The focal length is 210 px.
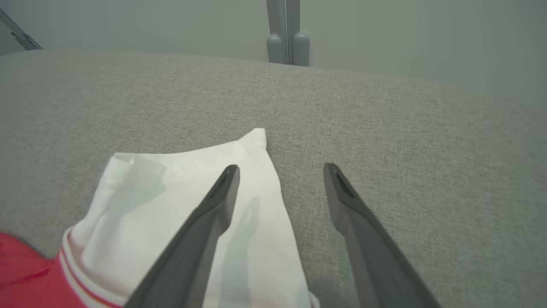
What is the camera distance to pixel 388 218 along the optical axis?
132 mm

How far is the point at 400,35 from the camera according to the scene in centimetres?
44.1

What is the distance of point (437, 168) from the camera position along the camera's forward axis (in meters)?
0.150

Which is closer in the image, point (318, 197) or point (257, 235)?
point (257, 235)

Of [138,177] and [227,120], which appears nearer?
[138,177]

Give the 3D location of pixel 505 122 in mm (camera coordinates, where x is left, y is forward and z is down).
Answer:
(-202, 174, -27)

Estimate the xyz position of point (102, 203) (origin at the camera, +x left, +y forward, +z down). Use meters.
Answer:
(0.095, 0.115, 0.028)

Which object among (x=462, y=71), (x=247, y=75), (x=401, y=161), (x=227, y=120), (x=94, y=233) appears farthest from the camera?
(x=462, y=71)

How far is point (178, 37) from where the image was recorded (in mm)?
579

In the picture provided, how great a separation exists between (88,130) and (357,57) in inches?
21.25

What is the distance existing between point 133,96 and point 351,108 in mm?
221

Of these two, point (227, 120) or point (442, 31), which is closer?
point (227, 120)

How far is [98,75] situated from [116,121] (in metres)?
0.109

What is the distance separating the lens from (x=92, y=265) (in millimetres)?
103

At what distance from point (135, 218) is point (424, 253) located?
171 millimetres

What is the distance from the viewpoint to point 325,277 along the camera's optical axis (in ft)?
0.383

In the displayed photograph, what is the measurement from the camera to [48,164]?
17.4 cm

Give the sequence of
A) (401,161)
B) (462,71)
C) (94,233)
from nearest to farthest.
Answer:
(94,233) → (401,161) → (462,71)

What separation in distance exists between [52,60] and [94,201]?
0.325 m

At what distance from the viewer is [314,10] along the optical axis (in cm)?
45.3

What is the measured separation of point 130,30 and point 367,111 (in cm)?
72.0

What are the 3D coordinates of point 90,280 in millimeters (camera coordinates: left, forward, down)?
(90, 99, 62)

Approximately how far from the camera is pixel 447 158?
15.5 cm
